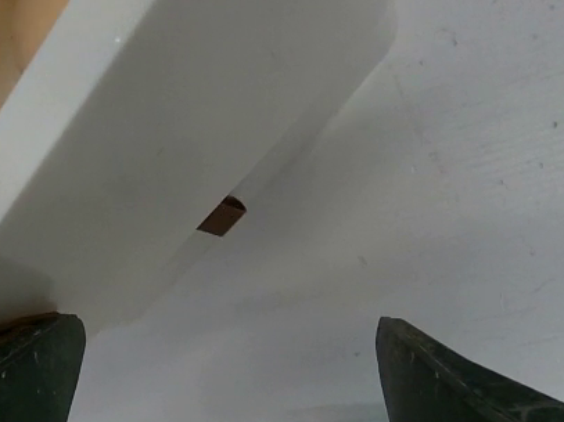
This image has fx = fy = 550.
Is the gripper currently to the right of the drawer near [54, 183], so that it must move left?
Yes
